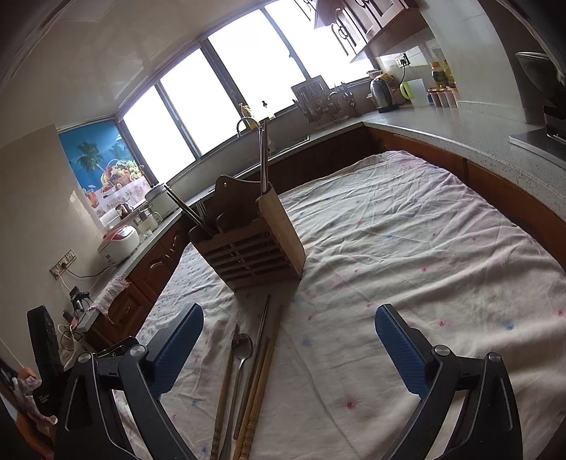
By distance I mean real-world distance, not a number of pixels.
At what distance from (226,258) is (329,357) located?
0.221 m

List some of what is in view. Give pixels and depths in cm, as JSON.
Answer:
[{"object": "spoon", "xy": [241, 345], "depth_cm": 25.2}, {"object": "holder", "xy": [251, 244], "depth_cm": 31.2}]

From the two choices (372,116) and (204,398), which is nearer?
(204,398)

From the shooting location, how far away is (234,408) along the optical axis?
19.2 cm

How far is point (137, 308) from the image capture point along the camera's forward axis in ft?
3.096

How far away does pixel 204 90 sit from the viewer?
1.650 m

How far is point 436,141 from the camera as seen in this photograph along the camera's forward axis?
416 mm

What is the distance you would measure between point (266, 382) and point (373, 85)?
4.898ft

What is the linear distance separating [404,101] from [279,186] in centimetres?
111.1

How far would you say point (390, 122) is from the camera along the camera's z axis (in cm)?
75.9

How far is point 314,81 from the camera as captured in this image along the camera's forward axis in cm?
136.5

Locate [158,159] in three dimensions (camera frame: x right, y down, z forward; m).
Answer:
(-1.479, -0.955, 2.046)

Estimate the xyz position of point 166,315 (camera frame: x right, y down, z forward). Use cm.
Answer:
(-28.3, 16.9, 43.6)

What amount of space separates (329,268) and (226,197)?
0.658ft

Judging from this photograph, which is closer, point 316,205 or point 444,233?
point 444,233

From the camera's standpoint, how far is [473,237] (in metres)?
0.209

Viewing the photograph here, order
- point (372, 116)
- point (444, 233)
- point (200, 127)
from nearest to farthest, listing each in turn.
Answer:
point (444, 233), point (372, 116), point (200, 127)

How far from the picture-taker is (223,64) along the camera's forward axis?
1489 millimetres
